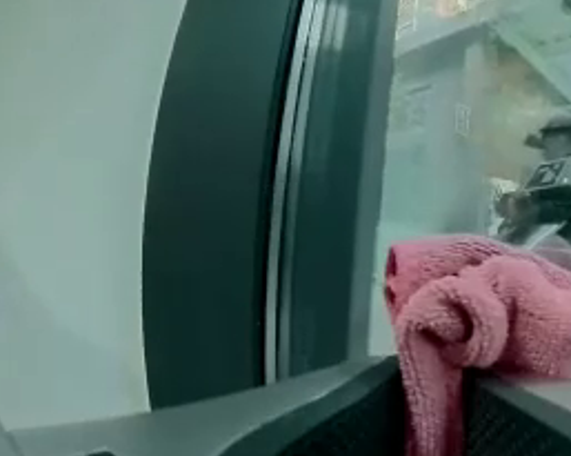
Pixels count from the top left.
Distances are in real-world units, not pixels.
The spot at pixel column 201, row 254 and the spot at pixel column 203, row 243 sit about 0.9 cm from each other.
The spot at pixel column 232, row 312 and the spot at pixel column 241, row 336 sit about 2.3 cm from each other.
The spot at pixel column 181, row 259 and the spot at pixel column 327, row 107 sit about 17.6 cm from each other.
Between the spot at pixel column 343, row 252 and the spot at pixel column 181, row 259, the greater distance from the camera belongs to the spot at pixel column 343, row 252.
